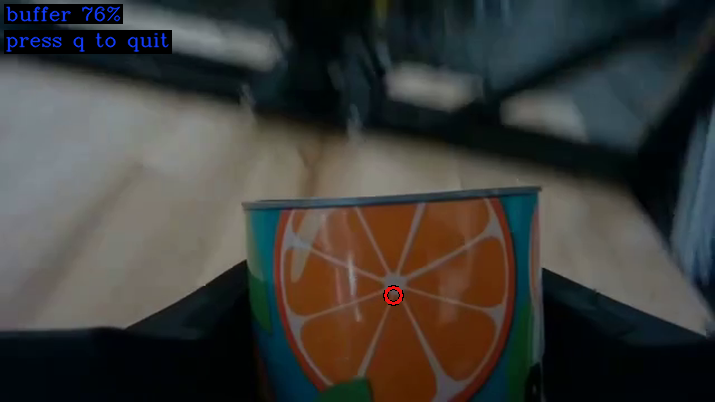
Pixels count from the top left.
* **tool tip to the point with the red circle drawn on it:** 53 mm
